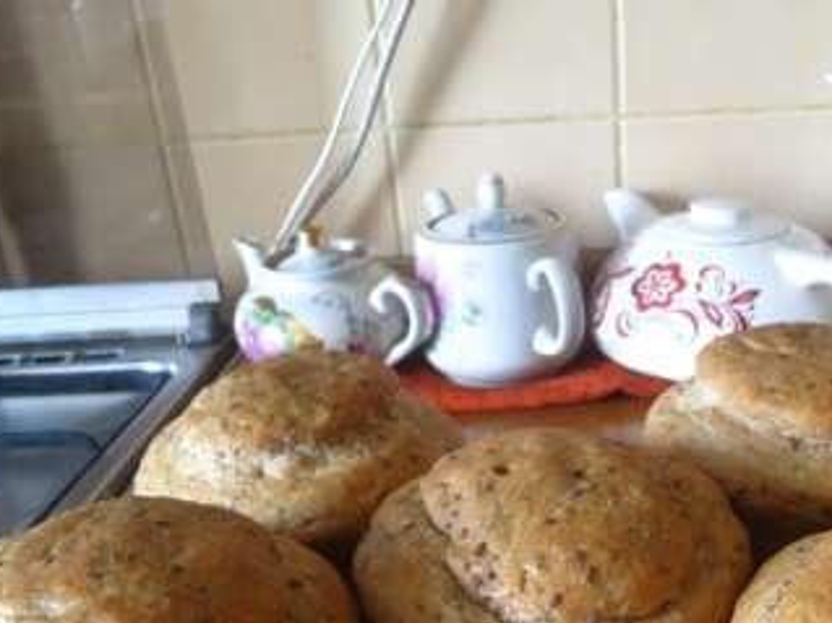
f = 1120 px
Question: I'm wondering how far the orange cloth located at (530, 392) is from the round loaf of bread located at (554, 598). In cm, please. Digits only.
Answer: 22.5

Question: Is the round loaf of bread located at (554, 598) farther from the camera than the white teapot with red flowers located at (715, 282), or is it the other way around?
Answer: white teapot with red flowers

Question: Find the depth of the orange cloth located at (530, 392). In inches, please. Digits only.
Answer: 22.7

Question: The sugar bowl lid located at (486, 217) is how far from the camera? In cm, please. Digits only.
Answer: 56.2

